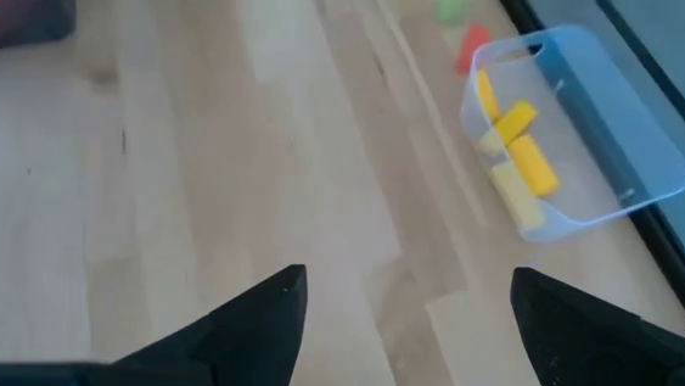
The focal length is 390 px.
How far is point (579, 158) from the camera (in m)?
0.441
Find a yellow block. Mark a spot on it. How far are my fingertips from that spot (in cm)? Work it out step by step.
Where the fingertips would meet: pixel (411, 285), depth ≈ 10.9 cm
Yellow block: pixel (538, 174), depth ≈ 39.4 cm
Forward = object depth − fingertip depth = 39.4 − 10.9 = 28.5 cm
Right of the fingertips ≈ 15.6 cm
Down from the fingertips ≈ -6.3 cm
Straight-line distance = √(forward² + right² + down²) = √(28.5² + 15.6² + (-6.3)²) = 33.1 cm
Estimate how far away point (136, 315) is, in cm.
34.0
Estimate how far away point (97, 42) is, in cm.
44.6
